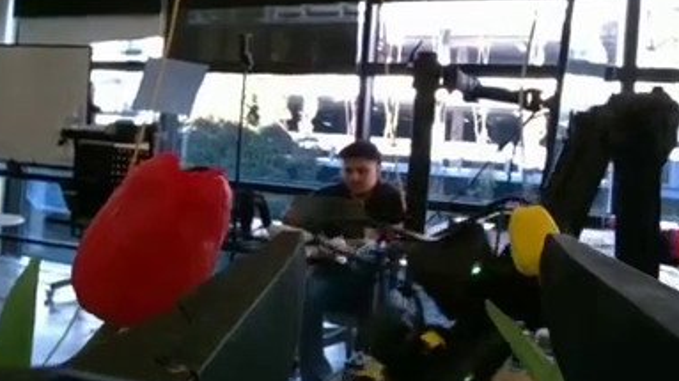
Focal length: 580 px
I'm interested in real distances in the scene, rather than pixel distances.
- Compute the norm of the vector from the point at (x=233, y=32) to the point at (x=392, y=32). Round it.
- Looks like 4 feet.
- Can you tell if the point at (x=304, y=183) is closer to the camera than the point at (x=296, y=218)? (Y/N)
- N
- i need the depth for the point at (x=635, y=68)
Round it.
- About 10 feet from the camera.
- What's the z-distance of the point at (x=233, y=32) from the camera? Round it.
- 12 feet or so.
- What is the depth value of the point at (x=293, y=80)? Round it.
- 12 feet from the camera.
